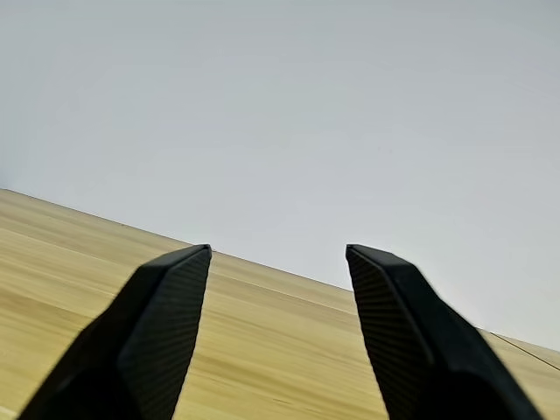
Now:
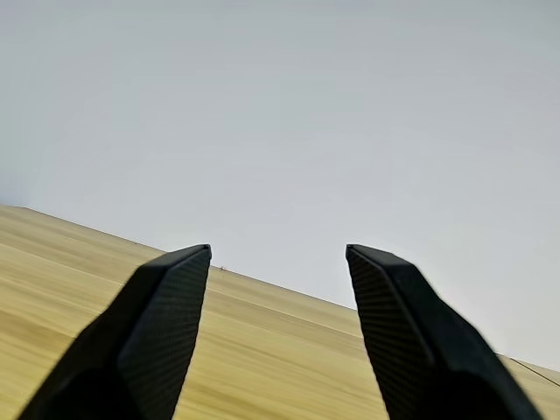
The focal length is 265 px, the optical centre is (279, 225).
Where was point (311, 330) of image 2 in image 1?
[298, 304]
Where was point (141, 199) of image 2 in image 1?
[126, 179]
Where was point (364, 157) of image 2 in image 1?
[351, 137]
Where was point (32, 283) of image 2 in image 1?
[15, 258]
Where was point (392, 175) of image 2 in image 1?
[379, 155]
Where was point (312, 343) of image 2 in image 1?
[298, 316]
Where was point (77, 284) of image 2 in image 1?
[61, 260]
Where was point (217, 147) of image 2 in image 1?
[203, 126]
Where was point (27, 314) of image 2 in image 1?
[10, 286]
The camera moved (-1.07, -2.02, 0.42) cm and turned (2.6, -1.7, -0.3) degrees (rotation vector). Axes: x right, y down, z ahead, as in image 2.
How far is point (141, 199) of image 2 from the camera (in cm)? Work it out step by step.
Same point in image 1: (126, 179)
Lens distortion: small
With the camera's turn undone = (126, 179) rotated by (-2.6, 1.7, 0.3) degrees = (138, 191)
Parallax in y = 191 - 199 = -8 px, too small to triangulate
Depth ≈ 75.8 cm
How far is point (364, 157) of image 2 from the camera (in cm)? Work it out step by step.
Same point in image 1: (351, 137)
Lens distortion: small
With the camera's turn undone = (351, 137) rotated by (-2.6, 1.7, 0.3) degrees = (359, 150)
Parallax in y = 150 - 157 = -7 px, too small to triangulate
Depth ≈ 67.7 cm
